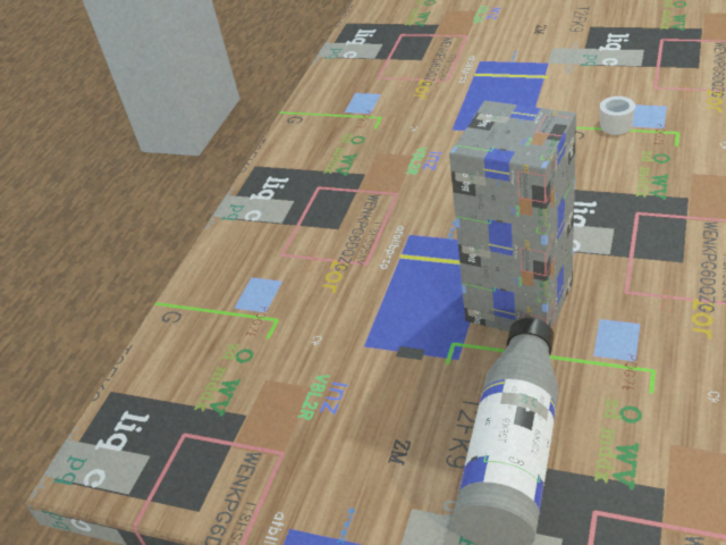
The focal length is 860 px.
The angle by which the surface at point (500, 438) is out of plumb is 84°.
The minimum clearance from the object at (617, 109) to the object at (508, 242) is 0.193 m.
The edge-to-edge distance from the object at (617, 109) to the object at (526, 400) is 0.268 m.
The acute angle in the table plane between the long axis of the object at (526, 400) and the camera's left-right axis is 74°.
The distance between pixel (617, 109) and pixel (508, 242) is 0.289 m.
